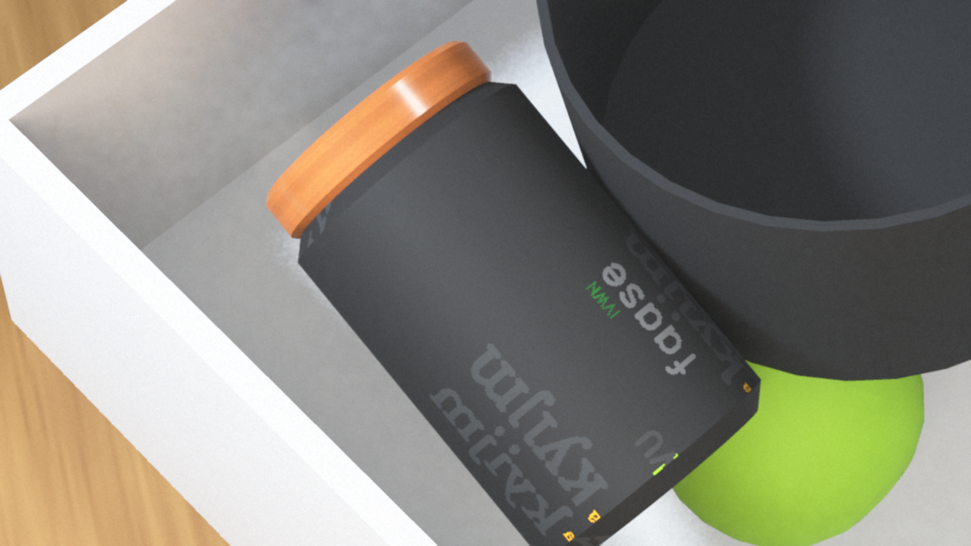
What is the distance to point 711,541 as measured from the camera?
876 mm

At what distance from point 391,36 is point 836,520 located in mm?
238

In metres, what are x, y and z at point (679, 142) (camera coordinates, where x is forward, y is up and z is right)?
(0.850, 0.040, 0.059)

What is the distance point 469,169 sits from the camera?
2.476 feet

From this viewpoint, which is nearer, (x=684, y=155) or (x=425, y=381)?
(x=425, y=381)

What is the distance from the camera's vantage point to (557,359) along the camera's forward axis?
749 millimetres

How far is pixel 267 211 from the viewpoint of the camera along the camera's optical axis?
3.060ft

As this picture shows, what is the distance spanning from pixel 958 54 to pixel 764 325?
4.71 inches

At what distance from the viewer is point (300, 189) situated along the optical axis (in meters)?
0.77

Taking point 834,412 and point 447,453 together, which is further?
point 447,453

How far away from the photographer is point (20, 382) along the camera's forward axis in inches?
35.50

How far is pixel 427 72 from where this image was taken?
0.76m

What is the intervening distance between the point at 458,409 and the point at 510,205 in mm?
58

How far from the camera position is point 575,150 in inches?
37.33

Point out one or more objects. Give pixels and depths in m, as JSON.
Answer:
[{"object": "jar", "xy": [512, 300], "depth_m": 0.750}]

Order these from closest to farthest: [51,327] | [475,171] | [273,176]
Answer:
[475,171] < [51,327] < [273,176]

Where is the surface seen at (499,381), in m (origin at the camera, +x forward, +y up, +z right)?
(0.753, -0.029, 0.004)

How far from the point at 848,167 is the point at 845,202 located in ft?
0.04
